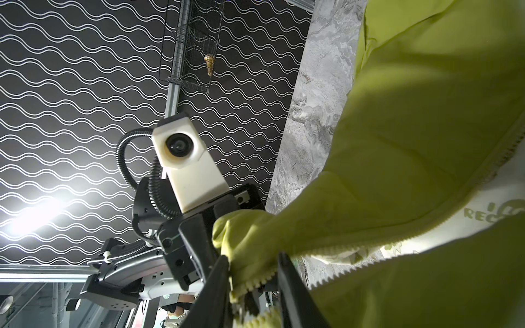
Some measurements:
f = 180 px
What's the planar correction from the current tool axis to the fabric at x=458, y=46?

Right 8.3 in, then up 3.9 in.

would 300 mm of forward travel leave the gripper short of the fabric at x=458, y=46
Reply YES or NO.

NO.

